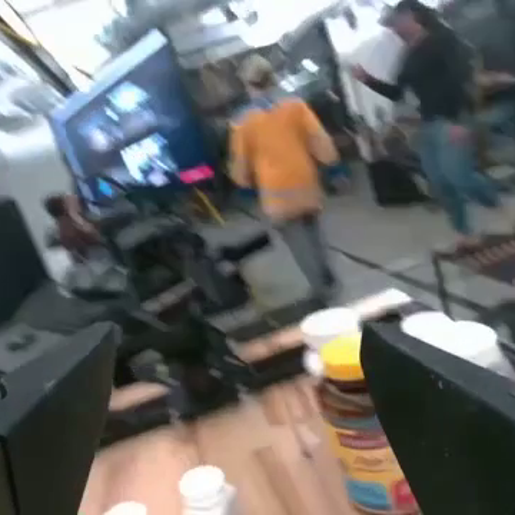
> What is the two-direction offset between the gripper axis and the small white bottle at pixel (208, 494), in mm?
You'd move 4 millimeters to the left and 280 millimeters down.
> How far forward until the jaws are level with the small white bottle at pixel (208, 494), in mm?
Around 212 millimeters to go.
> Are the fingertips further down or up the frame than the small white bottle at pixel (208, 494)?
The fingertips are further up in the frame.
